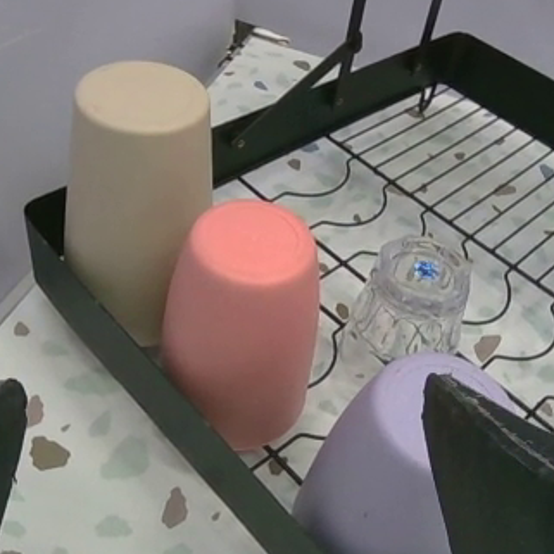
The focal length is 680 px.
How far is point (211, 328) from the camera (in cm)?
28.0
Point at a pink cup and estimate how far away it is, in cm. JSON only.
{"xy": [242, 309], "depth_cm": 27.2}
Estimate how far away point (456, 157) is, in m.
0.556
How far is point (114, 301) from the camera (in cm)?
33.9
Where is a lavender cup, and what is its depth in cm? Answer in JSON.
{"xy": [368, 506], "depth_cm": 23.5}
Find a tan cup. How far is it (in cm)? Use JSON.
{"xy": [138, 157], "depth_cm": 28.6}
